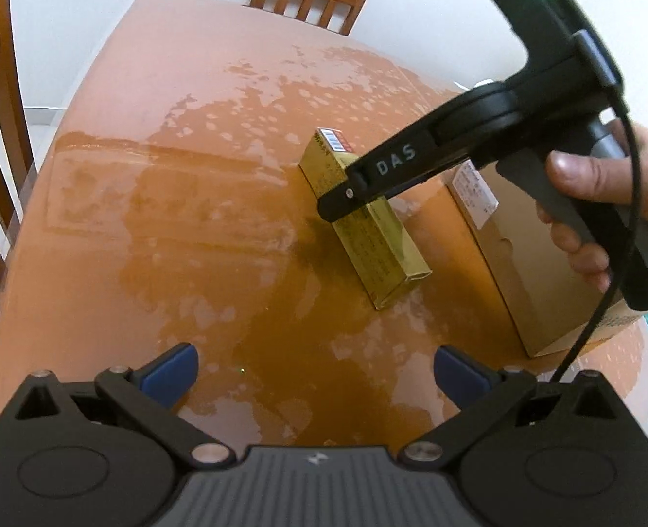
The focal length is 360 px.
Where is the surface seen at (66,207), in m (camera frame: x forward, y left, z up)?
(0.175, 0.153, 0.034)

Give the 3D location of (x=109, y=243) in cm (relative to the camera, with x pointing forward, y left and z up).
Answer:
(17.7, 12.0, 1.1)

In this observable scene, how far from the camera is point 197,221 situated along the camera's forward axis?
21.4 cm

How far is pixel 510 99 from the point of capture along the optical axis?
112mm

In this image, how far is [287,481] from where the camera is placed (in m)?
0.05

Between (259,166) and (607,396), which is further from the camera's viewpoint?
(259,166)

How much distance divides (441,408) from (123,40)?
465 millimetres

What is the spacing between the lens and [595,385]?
0.08 m

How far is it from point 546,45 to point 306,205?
19.7cm

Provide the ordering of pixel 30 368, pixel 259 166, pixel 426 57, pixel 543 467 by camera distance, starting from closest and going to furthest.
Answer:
pixel 543 467
pixel 30 368
pixel 259 166
pixel 426 57

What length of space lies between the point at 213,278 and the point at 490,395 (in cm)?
15.7

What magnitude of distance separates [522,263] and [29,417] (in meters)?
0.34

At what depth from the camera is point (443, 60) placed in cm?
128.0

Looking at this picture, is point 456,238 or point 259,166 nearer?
point 259,166

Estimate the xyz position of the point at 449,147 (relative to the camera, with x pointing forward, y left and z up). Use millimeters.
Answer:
(128, -48, 44)

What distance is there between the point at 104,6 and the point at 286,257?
3.938ft

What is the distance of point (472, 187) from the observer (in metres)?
0.35

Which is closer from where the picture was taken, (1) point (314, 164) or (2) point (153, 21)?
(1) point (314, 164)

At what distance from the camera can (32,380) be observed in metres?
0.07

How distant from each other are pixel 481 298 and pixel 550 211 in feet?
0.54

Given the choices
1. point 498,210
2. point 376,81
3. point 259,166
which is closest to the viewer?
point 259,166

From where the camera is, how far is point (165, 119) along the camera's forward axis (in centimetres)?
25.6

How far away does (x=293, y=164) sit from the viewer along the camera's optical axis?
28.8 centimetres
